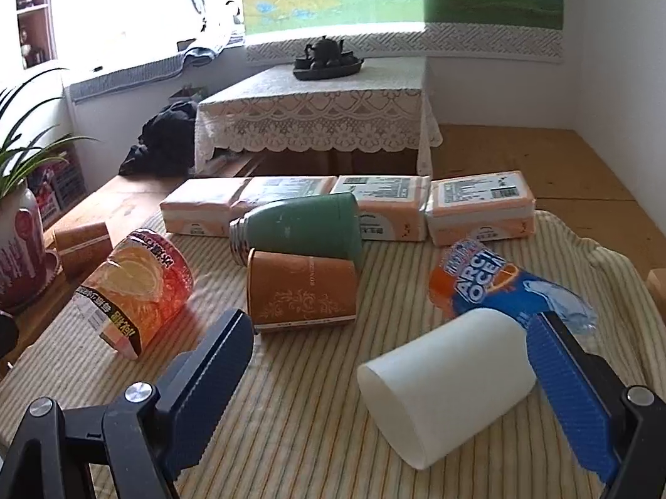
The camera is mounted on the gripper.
### Using a heat-style depth colormap where near is light and far is dark, would the white cup at column 429, row 393 or the green flask be the darker patch? Answer the white cup at column 429, row 393 or the green flask.
the green flask

### If the photo were a map with north at the top, would the green flask be north of the white cup at column 429, row 393?
yes

### When rendering a z-buffer whose values increase with distance from the camera, which has the smaller value, the brown paper cup at column 290, row 289 or the white cup at column 429, row 393?
the white cup

### Suppose the white cup at column 429, row 393 gets towed away from the green flask. Which side of the white cup at column 429, row 393 is at the back, right or left?
left

### If the picture were rotated 90 degrees to the right, would the white cup at column 429, row 393 sit below or above the brown paper cup at column 290, row 289?
below

